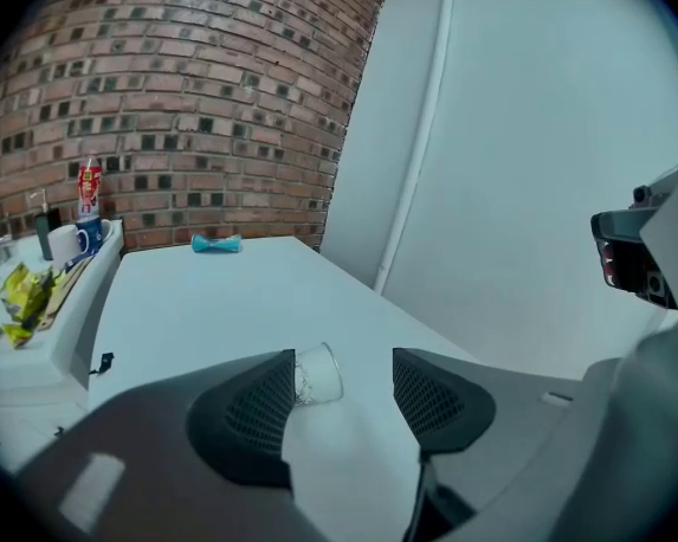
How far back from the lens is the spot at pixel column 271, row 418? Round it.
3 in.
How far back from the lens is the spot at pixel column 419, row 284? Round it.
24 in.
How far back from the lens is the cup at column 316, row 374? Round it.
7 in.
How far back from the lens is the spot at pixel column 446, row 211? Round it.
19 in.
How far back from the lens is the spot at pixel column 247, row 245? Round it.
22 in.
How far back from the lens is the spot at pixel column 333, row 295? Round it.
17 in.
